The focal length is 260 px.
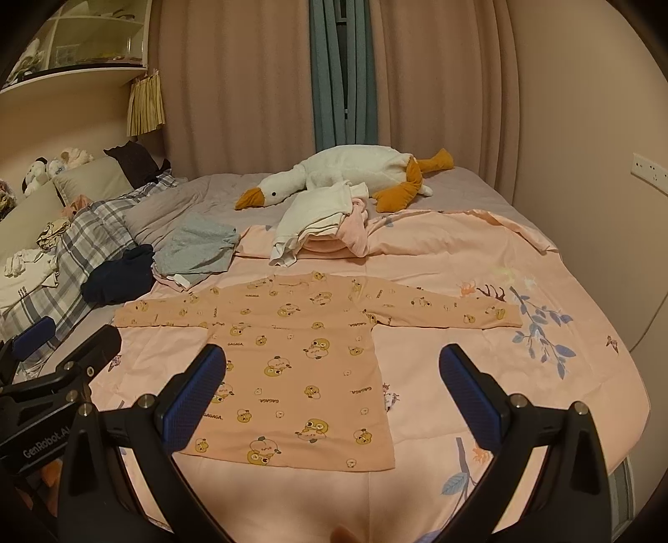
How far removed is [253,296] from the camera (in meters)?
0.607

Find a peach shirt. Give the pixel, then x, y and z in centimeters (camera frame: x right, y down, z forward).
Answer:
[292, 359], at (-7.6, 15.7, 44.4)

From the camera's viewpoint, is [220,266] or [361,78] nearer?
[220,266]

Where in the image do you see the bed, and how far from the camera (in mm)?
(543,376), 337 mm

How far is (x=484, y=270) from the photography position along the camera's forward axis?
0.615 metres

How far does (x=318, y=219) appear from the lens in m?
0.665

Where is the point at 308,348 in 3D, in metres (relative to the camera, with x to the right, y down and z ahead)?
(-0.048, 0.140, 0.465)

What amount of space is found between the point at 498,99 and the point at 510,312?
1.361 m

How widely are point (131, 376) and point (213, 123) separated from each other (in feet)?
4.887

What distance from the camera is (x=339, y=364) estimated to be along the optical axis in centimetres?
43.0

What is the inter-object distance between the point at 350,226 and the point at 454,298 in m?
0.314

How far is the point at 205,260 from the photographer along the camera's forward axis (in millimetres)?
693

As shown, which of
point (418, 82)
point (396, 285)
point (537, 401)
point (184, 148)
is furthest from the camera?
point (184, 148)

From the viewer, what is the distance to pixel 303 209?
28.55 inches

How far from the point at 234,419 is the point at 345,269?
18.13 inches

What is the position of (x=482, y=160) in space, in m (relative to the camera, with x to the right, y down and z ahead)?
(0.915, -0.700, 1.282)

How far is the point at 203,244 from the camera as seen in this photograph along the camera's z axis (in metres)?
0.736

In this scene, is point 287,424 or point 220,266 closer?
point 287,424

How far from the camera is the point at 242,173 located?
145.0 cm
